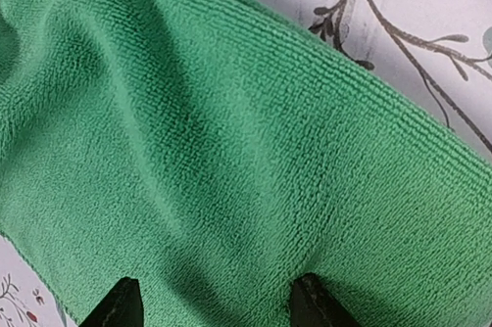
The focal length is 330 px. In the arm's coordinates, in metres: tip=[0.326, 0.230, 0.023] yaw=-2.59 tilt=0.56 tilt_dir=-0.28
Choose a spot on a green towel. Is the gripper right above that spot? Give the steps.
Green towel: at (135, 122)
Going straight down, the gripper lands at: (217, 290)
Gap right in the image ≈ -0.024 m
Gap up in the image ≈ 0.052 m
Image right, in the arm's axes = (cos(yaw), sin(yaw)) = (cos(-2.59), sin(-2.59)) = (-0.852, -0.524)
Image up, in the arm's axes = (-sin(yaw), cos(yaw)) = (0.524, -0.852)
Move = gap right × image right + gap up × image up = -0.024 × (-0.852, -0.524) + 0.052 × (0.524, -0.852) = (0.048, -0.032) m
Goal = tip + move = (0.326, 0.230) + (0.048, -0.032) = (0.374, 0.198) m
Distance to move = √(0.048² + (-0.032)²) = 0.058 m
Lined up (within 0.02 m)? 0.058 ≥ 0.02, so no
